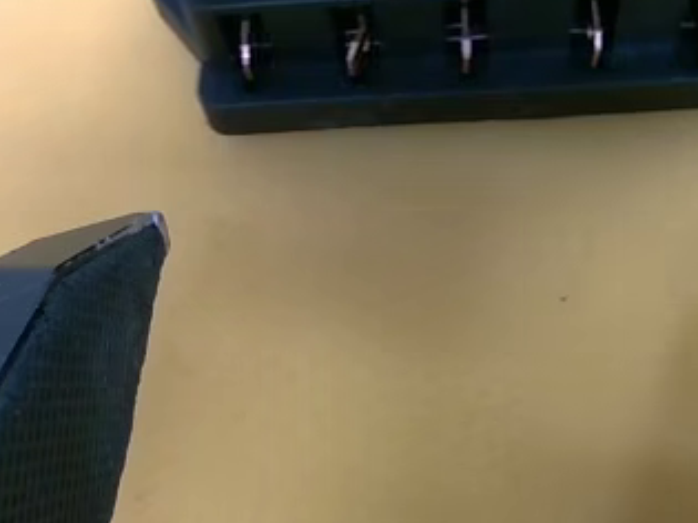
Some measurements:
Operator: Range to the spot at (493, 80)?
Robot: 0.118 m
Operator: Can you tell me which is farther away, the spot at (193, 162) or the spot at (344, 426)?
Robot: The spot at (193, 162)
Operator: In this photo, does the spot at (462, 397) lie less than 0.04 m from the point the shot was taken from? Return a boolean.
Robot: False
